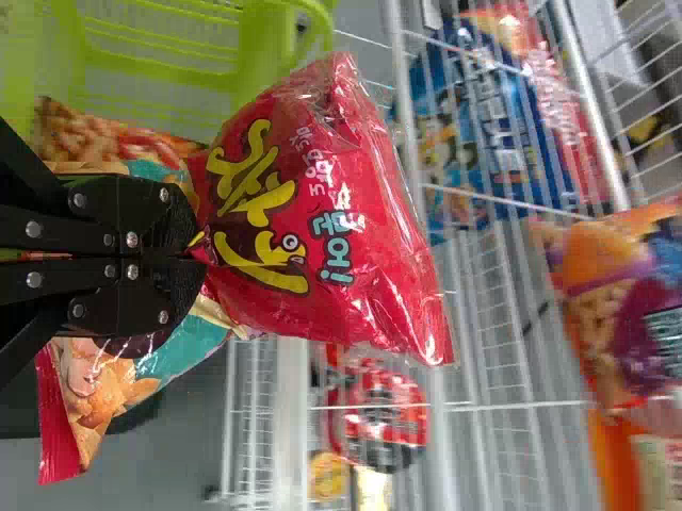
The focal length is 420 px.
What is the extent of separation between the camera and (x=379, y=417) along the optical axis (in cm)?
59.7

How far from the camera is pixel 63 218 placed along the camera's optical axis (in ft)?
0.339

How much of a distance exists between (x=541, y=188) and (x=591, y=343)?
198 millimetres

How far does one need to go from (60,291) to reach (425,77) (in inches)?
20.54

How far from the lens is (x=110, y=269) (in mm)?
121

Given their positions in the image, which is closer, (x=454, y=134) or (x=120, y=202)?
(x=120, y=202)

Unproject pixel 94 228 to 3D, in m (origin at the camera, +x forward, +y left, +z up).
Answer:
(0.114, 0.069, 0.007)

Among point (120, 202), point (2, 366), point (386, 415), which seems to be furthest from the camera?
point (386, 415)

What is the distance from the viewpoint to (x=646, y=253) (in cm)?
29.4

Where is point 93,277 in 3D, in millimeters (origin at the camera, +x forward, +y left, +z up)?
(114, 69, -7)

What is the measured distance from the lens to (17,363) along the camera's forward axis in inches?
3.72

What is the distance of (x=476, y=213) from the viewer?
46.7 centimetres

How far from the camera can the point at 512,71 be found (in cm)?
47.5

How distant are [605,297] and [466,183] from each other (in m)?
0.210

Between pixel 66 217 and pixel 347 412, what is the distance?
0.549 meters

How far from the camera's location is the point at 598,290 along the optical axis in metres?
0.313

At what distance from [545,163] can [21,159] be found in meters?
0.472

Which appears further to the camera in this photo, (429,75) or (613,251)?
(429,75)

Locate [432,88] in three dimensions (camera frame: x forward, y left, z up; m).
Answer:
(0.522, -0.108, 0.205)

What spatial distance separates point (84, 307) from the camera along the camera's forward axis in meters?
0.113

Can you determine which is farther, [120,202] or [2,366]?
[120,202]

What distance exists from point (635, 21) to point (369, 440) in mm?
2017

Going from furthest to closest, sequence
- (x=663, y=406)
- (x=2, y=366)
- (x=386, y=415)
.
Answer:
1. (x=386, y=415)
2. (x=663, y=406)
3. (x=2, y=366)
